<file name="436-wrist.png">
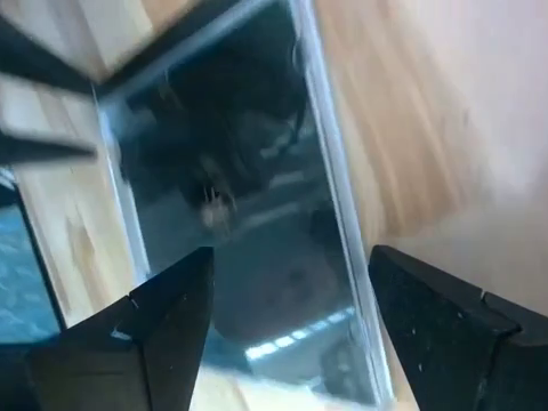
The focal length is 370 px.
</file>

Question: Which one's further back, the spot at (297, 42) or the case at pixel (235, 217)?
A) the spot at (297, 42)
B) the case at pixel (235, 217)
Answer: B) the case at pixel (235, 217)

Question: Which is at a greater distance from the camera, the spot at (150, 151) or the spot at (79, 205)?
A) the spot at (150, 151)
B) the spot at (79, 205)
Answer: B) the spot at (79, 205)

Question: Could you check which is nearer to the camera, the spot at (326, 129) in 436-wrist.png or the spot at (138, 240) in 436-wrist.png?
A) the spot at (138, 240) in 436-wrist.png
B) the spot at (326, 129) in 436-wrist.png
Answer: B) the spot at (326, 129) in 436-wrist.png

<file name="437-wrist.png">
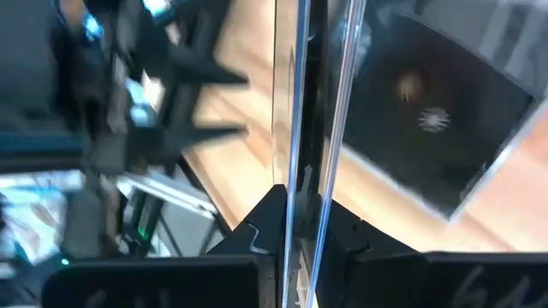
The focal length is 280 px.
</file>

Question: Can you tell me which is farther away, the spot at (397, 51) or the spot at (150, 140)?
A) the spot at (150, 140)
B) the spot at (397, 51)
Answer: B) the spot at (397, 51)

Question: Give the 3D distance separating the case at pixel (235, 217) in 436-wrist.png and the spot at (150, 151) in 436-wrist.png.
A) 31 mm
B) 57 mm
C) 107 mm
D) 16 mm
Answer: B) 57 mm

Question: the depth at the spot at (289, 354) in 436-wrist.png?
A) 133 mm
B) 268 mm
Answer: A) 133 mm

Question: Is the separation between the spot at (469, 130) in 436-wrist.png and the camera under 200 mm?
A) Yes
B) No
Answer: A) Yes

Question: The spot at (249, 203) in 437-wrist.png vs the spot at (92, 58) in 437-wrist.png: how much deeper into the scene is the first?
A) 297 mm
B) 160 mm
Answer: B) 160 mm

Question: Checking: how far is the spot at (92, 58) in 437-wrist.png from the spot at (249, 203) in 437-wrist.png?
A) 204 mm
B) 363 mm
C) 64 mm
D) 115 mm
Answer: A) 204 mm

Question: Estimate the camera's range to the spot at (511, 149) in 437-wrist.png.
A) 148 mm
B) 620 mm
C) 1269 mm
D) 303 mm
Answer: A) 148 mm

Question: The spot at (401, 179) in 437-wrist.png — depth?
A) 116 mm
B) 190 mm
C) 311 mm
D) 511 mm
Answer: B) 190 mm

